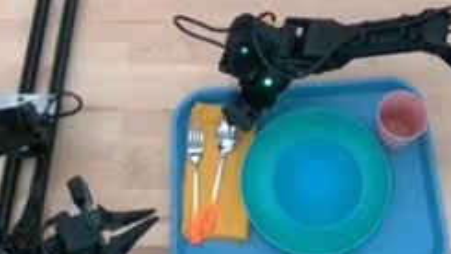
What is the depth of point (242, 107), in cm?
91.0
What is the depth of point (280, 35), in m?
0.89
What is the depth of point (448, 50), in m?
0.76
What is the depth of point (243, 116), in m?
0.90
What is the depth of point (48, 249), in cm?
76.5
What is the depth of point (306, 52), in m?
0.85
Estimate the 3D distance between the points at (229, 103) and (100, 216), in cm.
24.3
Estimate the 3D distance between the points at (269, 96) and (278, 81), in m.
0.04
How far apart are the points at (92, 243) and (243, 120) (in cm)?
28.0
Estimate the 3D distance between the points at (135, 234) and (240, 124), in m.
0.22
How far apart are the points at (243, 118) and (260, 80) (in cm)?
7.4
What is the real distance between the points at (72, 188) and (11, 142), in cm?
15.7
